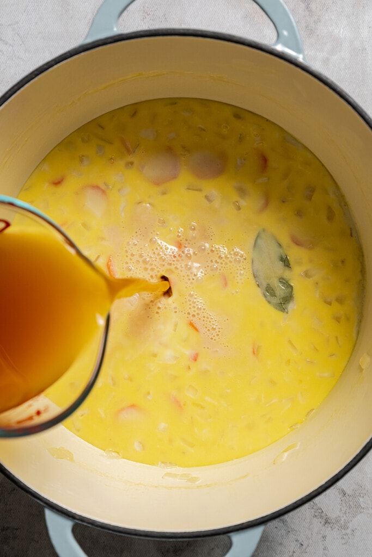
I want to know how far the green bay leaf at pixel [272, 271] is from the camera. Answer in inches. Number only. 18.4
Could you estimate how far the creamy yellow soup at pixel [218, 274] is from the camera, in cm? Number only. 46.8
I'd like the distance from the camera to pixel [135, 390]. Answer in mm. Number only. 465
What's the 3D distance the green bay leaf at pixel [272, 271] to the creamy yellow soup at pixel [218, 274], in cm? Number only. 3.4
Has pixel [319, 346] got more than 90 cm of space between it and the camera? No.
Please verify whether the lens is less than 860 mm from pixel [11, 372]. Yes.
